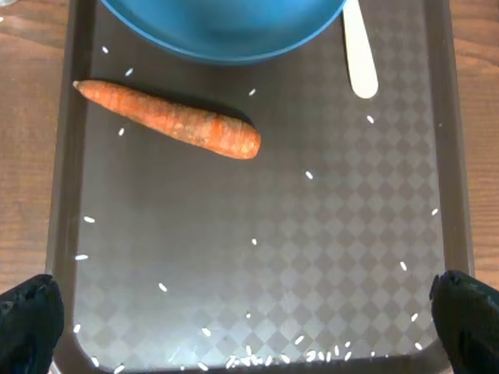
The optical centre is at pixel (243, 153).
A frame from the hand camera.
Estimate the camera-relative 3D coordinates of the carrot. Units: cm. Axes: x forward, y right, z down.
=> (26.7, -2.4, -1.6)
